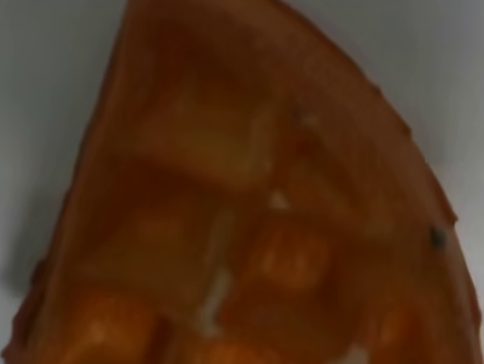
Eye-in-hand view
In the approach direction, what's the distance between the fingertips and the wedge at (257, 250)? about 0.009 m
